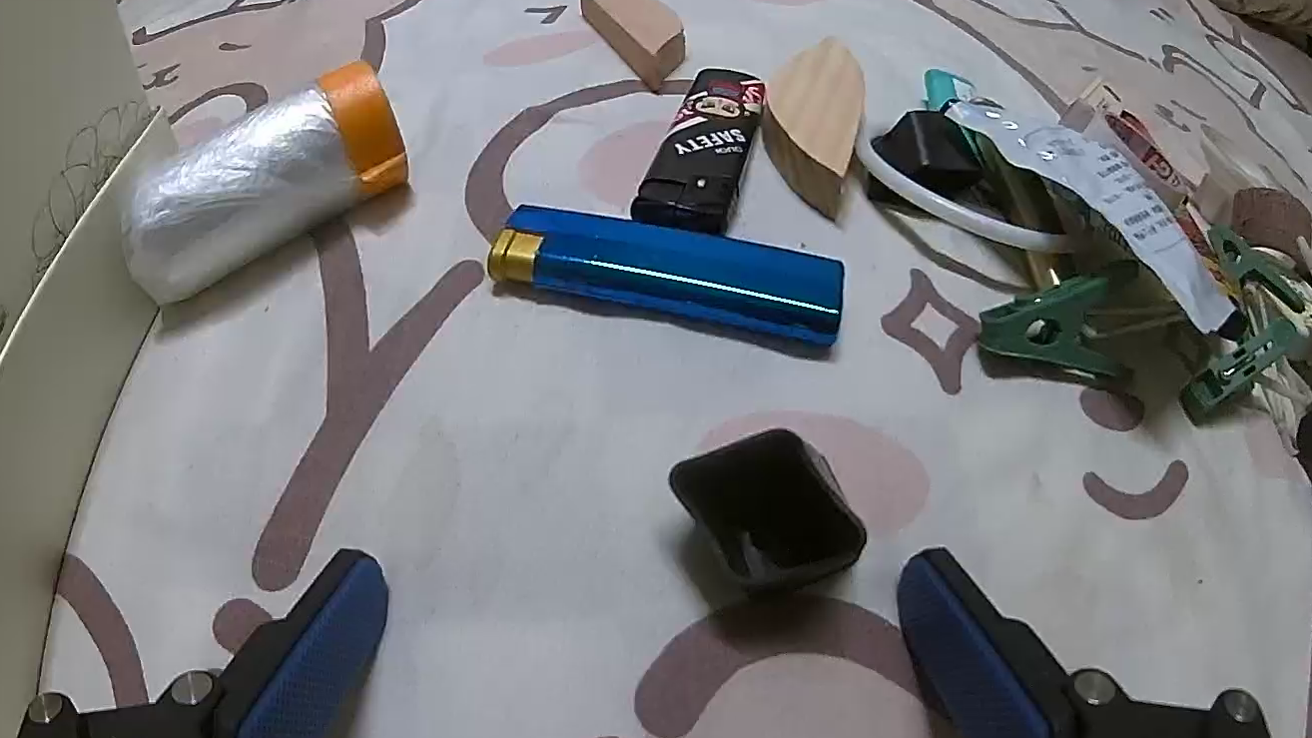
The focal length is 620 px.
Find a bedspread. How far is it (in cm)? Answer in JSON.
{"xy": [484, 477], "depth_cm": 11.7}
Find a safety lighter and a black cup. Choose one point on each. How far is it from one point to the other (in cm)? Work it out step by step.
Safety lighter: pixel (701, 153), depth: about 16.1 cm
Black cup: pixel (769, 512), depth: about 9.0 cm
Difference in the image plane: about 8.3 cm
Depth difference = 16.1 - 9.0 = 7.1 cm
Straight-line distance = sqrt(difference in the image plane^2 + depth difference^2) = sqrt(8.3^2 + 7.1^2) = 10.9 cm
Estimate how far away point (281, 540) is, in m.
0.107
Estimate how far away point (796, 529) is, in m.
0.088
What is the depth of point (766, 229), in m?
0.158
